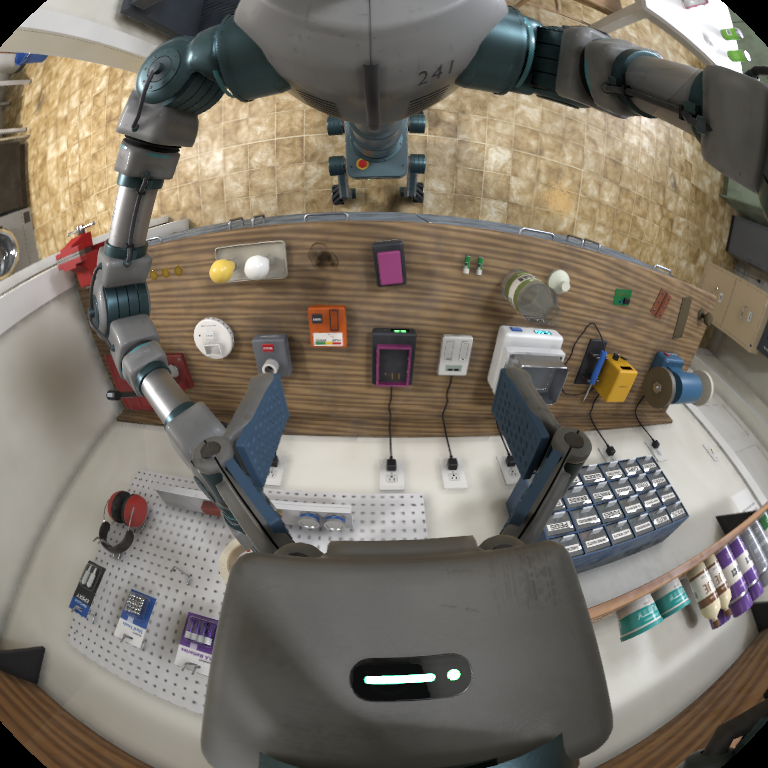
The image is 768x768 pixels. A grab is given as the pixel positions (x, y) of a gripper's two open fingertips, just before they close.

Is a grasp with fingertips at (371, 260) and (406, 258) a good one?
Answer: Yes

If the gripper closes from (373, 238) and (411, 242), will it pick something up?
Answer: No

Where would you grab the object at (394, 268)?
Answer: [[370, 264], [407, 261]]

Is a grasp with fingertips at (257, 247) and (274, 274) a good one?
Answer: No

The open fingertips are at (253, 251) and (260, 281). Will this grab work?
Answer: Yes

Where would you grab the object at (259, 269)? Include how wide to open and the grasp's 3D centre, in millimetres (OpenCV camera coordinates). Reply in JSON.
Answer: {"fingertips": [[249, 253], [267, 279]], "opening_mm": 77, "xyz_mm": [-292, -274, 641]}

